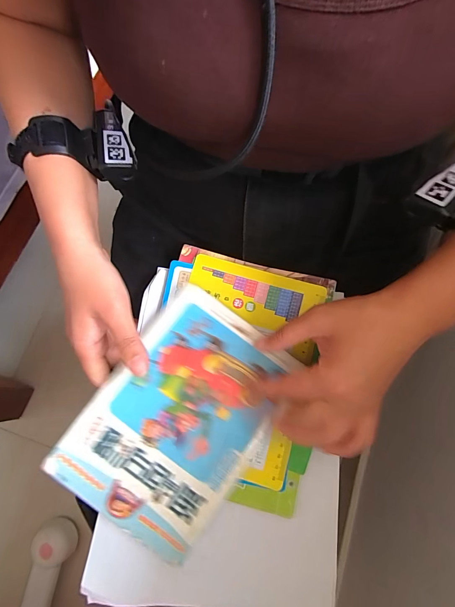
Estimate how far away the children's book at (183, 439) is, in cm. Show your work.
Edge pixels: (253, 327), (109, 518)
Real span ≈ 22.4 cm
Span in pixels = √((253 − 109)² + (518 − 327)²) = 239 px
Focal length ≈ 320 px
Depth = focal length × real span / span in pixels = 320 × 22.4 / 239 = 30.0 cm
